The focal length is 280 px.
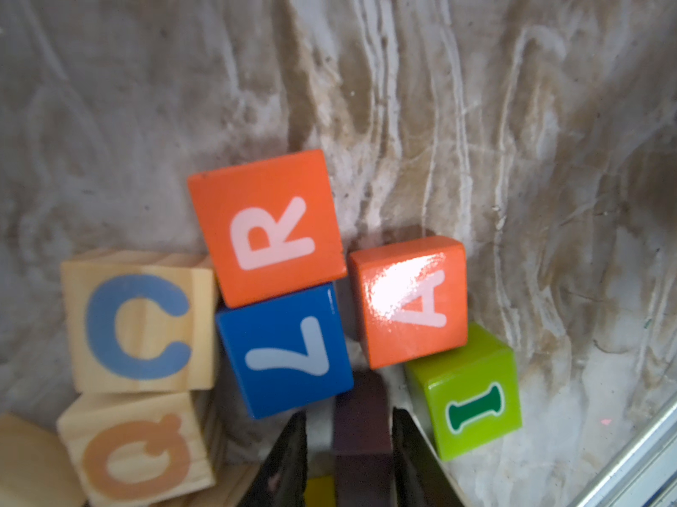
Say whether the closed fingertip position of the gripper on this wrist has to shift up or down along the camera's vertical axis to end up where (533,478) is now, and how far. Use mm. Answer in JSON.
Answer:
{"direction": "down", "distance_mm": 41}

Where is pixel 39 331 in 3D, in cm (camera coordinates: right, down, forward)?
(-7.8, 1.9, 7.7)

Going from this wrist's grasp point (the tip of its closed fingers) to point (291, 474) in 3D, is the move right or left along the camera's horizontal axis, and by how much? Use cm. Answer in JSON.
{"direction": "left", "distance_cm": 1.6}

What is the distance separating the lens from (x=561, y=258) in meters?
0.099

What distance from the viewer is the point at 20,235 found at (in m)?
0.072

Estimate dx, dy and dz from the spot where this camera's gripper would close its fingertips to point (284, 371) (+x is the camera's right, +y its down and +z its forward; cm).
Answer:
(-1.8, -2.5, -2.0)

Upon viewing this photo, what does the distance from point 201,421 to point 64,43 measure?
0.291 feet

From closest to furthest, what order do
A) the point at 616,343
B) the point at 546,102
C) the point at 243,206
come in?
the point at 243,206
the point at 546,102
the point at 616,343

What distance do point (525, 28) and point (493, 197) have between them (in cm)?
4.5

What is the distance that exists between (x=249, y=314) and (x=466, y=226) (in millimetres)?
70

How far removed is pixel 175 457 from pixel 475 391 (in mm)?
83

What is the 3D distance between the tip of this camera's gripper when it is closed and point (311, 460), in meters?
0.021

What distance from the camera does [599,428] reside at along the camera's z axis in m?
0.121

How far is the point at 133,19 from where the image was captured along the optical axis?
0.221 ft

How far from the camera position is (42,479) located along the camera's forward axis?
0.240ft

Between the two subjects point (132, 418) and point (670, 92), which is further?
point (670, 92)

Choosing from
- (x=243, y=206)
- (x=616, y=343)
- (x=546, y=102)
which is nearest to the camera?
(x=243, y=206)

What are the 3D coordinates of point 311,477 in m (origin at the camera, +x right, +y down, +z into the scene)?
(-0.009, 0.075, 0.100)

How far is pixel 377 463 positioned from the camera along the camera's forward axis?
7.2cm

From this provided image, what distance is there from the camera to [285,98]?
0.246 ft

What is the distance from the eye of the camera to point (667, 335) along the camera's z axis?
11.6 centimetres

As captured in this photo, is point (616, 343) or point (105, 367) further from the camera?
point (616, 343)

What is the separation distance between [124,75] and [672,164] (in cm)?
17.2

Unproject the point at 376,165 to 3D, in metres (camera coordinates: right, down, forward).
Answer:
(0.011, -0.023, 0.082)

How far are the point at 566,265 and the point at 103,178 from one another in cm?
14.4

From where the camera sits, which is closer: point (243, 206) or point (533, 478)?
point (243, 206)

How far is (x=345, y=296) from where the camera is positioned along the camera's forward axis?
87 millimetres
